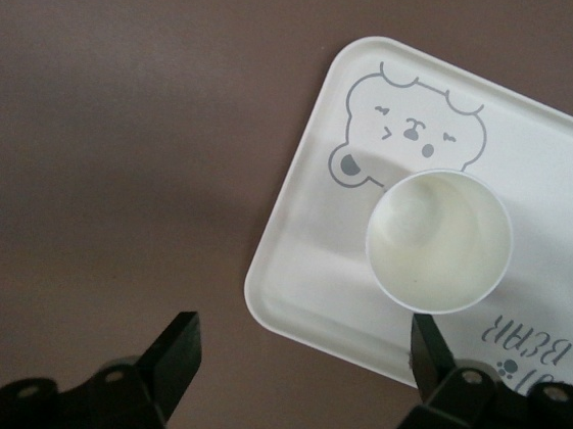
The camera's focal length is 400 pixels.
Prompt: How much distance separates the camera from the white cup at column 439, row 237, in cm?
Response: 27.3 cm

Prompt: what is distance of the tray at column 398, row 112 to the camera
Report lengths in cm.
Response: 27.5 cm

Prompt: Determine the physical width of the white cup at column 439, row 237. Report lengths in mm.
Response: 86 mm

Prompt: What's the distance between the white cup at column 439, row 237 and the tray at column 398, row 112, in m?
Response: 0.091 m

